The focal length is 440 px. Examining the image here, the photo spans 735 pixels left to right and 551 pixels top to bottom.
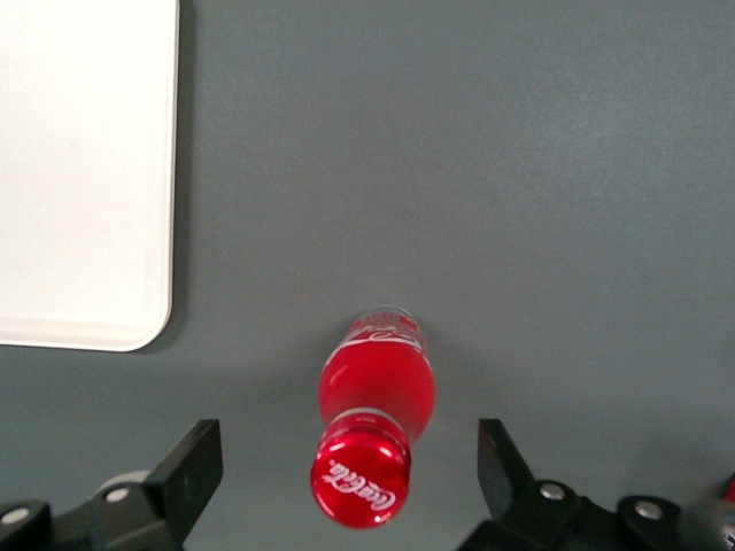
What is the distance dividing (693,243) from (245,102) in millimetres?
308

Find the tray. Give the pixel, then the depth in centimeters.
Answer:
[79, 173], 29.6 centimeters

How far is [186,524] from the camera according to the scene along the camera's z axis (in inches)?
4.63

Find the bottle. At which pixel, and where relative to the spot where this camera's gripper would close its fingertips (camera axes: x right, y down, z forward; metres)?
(374, 434), offset (0.010, -0.005, -0.019)

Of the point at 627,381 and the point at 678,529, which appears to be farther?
the point at 627,381

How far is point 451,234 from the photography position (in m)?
0.292

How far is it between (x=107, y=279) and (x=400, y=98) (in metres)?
0.232

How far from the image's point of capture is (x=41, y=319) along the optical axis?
0.304m

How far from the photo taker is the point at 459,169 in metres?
0.289

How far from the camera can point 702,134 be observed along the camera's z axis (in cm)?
28.2

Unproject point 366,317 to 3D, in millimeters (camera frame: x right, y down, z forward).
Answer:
(-4, 26, 282)

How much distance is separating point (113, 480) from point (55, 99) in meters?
0.264

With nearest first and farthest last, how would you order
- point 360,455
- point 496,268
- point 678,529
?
point 678,529 < point 360,455 < point 496,268

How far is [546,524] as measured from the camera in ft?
0.276

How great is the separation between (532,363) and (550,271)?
0.063 m

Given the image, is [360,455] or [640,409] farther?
[640,409]

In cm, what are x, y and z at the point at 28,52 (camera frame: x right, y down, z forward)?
(-22.9, -14.9, 29.2)

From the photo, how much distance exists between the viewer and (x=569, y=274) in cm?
29.1

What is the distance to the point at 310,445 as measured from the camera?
0.304m
